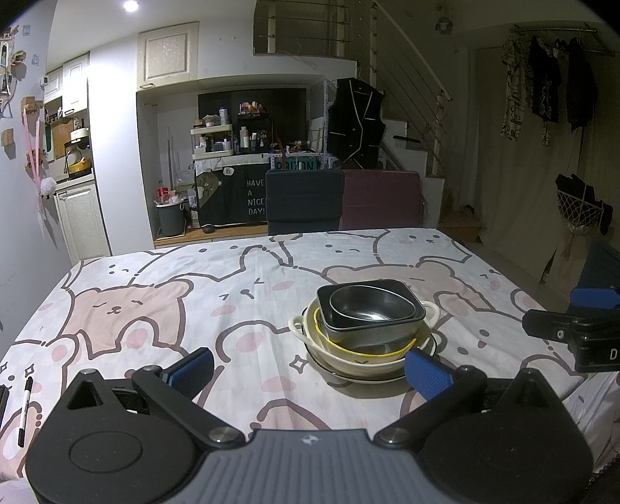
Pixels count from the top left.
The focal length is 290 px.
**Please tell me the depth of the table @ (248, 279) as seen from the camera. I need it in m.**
0.62

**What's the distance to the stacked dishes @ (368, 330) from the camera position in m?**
0.34

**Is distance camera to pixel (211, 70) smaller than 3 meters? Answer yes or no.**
yes

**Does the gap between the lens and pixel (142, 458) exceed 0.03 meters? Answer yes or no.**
yes

